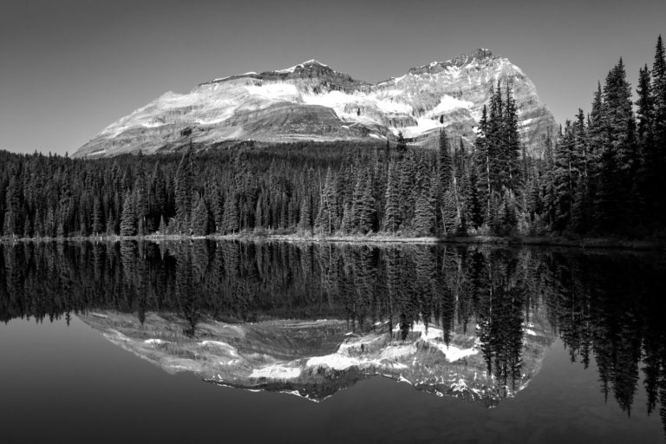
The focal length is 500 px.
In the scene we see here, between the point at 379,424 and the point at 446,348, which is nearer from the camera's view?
the point at 379,424

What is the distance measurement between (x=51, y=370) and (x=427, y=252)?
175 ft

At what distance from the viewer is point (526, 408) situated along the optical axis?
13.1 meters

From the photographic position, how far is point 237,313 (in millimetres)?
29734

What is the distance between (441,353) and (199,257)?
59.3m

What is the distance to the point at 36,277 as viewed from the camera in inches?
1864

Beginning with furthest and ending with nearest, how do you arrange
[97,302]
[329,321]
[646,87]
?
[646,87]
[97,302]
[329,321]

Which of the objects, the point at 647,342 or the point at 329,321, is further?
the point at 329,321

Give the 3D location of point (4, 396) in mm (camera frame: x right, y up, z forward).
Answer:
(-9817, -5226, 15070)

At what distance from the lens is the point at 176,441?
11570mm

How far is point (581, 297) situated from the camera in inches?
1105

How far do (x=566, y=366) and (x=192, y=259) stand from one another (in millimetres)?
57965

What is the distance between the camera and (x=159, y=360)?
1934 centimetres

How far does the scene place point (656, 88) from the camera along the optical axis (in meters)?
60.5

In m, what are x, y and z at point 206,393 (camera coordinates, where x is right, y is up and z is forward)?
(-3.79, -5.15, 15.14)

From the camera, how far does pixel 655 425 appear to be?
38.6ft

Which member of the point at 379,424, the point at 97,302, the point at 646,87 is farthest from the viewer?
the point at 646,87

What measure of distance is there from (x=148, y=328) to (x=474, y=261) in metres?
35.2

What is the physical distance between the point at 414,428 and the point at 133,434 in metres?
6.74

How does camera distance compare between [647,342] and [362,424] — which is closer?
[362,424]

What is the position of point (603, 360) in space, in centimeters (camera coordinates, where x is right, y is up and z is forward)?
(891, -456, 1662)

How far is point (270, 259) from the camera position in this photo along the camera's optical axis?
220 feet

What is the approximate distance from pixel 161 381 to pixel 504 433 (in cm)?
1069
